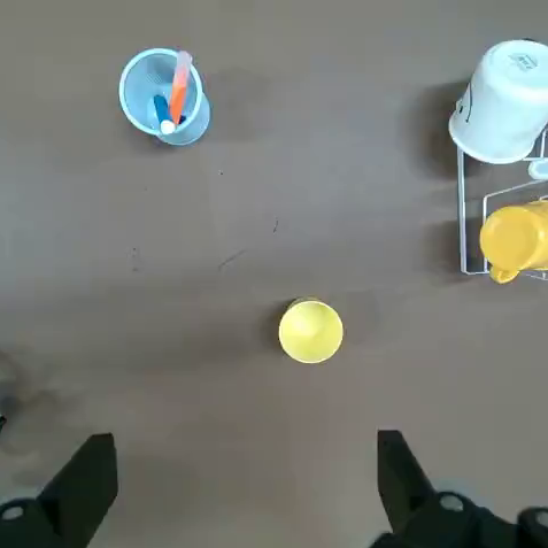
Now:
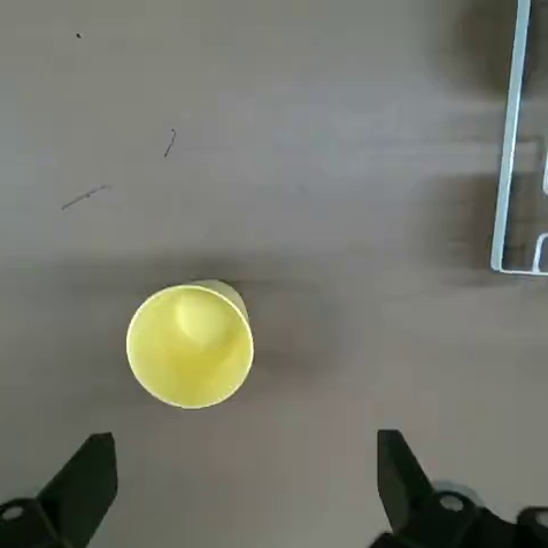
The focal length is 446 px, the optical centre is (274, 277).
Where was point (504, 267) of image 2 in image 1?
[468, 270]
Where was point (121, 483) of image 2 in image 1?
[261, 421]
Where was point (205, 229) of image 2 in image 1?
[299, 269]
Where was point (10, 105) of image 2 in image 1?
[187, 214]
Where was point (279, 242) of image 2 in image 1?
[341, 271]
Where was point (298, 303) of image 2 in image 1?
[355, 304]
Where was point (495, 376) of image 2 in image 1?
[472, 332]
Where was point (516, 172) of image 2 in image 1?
[467, 218]
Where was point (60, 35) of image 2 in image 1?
[212, 174]
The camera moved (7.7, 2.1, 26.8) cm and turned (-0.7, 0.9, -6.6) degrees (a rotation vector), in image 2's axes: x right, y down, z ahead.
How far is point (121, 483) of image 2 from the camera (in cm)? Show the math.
Match in image 1: (261, 421)
Lens distortion: small
With the camera's turn undone = (261, 421) rotated by (0.7, -0.9, 6.6) degrees = (238, 412)
Shift in x = 238 - 121 = 117 px
Pixels from centre = 238 - 274 = -36 px
Depth = (focal length * move right - pixels from centre * move ahead) / shift = (446 * 7.7 - (-36) * 26.8) / 117 = (3434.2 - (-964.8)) / 117 = 4399 / 117 = 37.6 cm
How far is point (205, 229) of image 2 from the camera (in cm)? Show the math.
Match in image 1: (299, 269)
Lens distortion: small
With the camera's turn undone = (299, 269) rotated by (0.7, -0.9, 6.6) degrees = (293, 266)
Shift in x = 293 - 205 = 88 px
Pixels from centre = 293 - 274 = 19 px
Depth = (focal length * move right - pixels from centre * move ahead) / shift = (446 * 7.7 - 19 * 26.8) / 88 = (3434.2 - 509.2) / 88 = 2925 / 88 = 33.2 cm
